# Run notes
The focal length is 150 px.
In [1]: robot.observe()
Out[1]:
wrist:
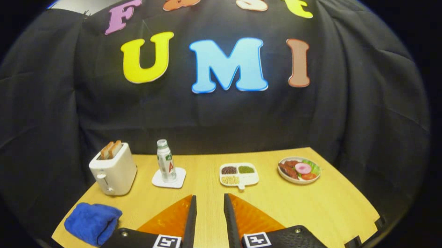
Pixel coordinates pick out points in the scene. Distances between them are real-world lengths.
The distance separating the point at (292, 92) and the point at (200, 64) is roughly 471 millimeters.
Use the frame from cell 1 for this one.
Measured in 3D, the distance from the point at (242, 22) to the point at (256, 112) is 523 millimeters.
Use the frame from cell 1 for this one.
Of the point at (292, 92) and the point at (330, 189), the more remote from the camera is the point at (292, 92).
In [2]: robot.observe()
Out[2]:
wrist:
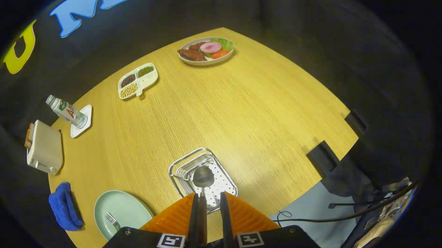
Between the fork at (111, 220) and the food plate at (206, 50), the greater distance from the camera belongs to the food plate.
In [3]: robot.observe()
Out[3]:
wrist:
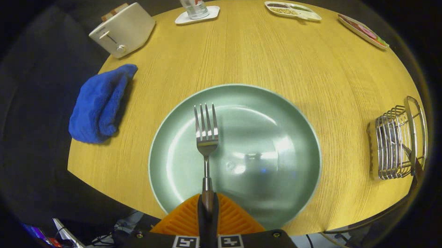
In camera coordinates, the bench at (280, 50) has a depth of 219 millimeters.
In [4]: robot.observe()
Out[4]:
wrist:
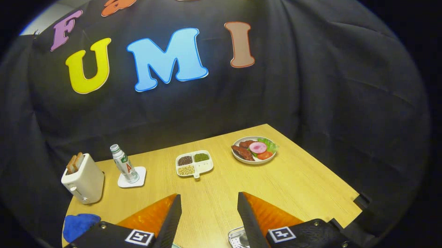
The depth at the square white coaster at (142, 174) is 517 millimeters.
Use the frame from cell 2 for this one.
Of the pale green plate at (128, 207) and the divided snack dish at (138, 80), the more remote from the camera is the divided snack dish.
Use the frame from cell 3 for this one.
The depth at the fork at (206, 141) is 158 millimeters.
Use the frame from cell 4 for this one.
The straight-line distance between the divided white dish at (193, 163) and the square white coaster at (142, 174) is 224 millimeters.
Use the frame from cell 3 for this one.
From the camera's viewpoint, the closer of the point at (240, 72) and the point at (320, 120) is the point at (320, 120).
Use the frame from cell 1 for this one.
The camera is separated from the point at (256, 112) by 696 millimeters.
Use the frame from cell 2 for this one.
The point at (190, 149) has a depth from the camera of 312 millimeters.
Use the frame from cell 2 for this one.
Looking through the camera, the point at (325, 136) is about 296 millimeters away.
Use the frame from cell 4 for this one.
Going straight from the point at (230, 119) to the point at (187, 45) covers 481 millimeters.
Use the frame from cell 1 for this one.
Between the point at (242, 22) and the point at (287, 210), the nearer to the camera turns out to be the point at (287, 210).
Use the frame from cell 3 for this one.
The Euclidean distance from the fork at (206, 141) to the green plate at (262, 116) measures 75 millimeters.
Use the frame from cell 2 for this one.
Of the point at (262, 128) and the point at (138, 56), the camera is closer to the point at (262, 128).
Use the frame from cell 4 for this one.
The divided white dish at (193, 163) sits 578 millimeters from the camera.
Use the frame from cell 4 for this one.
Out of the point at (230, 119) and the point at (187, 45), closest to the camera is the point at (187, 45).
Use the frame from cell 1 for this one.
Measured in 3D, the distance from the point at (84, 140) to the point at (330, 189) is 1278 millimeters.
